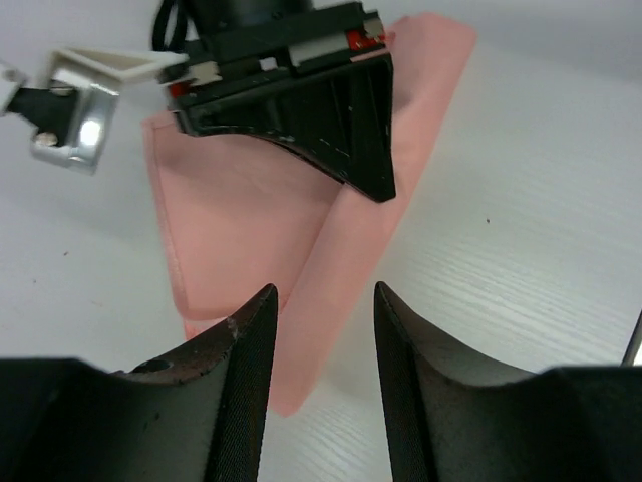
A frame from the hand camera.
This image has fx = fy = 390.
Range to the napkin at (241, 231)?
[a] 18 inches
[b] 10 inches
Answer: b
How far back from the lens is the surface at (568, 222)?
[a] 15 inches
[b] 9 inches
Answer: b
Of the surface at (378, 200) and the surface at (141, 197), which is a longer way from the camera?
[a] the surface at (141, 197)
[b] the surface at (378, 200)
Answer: a
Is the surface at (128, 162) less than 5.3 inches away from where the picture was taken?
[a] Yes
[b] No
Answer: b
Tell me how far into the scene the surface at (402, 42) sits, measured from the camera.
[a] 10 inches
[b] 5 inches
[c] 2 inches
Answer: a
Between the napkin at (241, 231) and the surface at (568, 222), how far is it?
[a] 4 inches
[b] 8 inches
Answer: b
